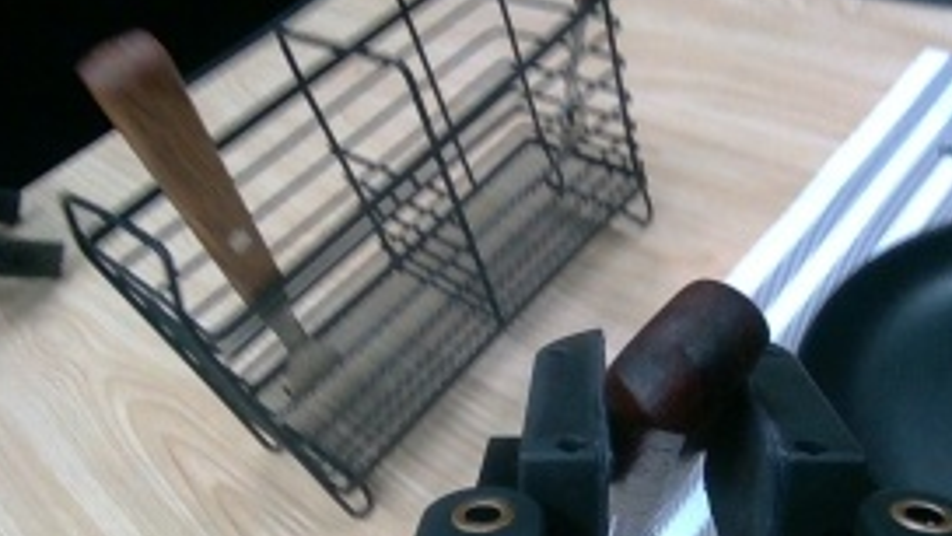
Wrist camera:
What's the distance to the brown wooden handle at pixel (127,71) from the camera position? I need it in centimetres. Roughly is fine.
15 cm
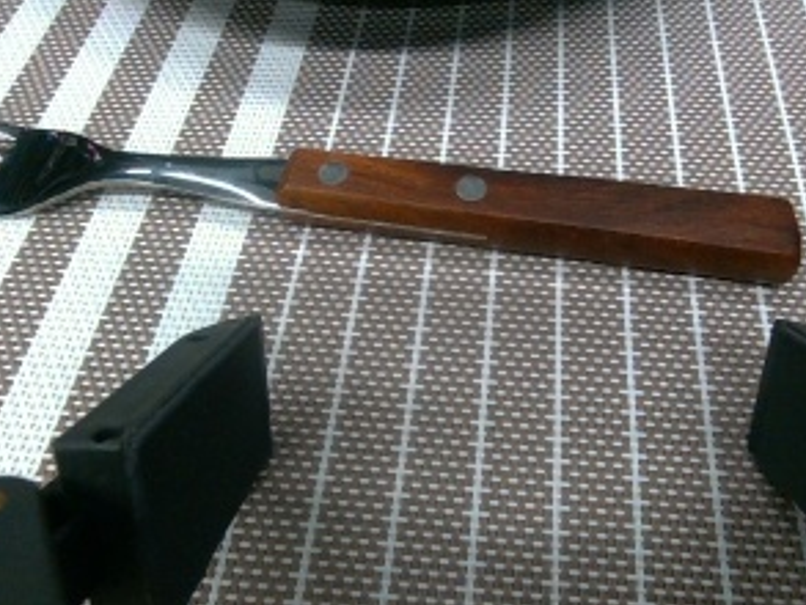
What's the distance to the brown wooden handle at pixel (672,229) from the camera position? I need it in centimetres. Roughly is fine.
11 cm
